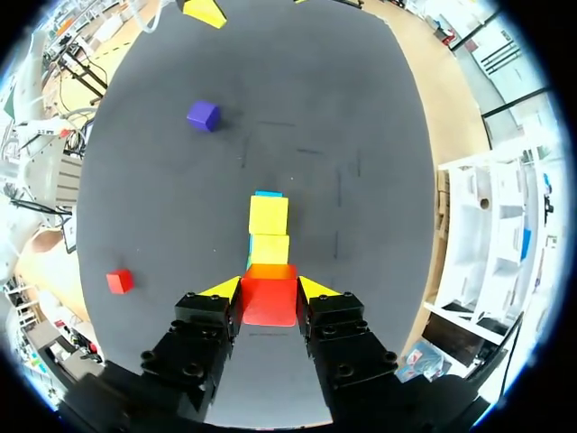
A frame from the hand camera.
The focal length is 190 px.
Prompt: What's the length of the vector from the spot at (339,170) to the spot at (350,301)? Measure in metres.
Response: Straight line: 0.211 metres.

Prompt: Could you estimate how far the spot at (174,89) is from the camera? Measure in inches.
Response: I'd estimate 9.1 inches.

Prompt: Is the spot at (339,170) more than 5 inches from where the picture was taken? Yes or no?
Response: yes

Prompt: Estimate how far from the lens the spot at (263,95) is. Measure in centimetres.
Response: Around 24.5 centimetres.

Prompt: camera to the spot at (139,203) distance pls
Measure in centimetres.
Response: About 22.6 centimetres from the camera.

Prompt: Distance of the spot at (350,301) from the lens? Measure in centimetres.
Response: Estimated at 7.2 centimetres.

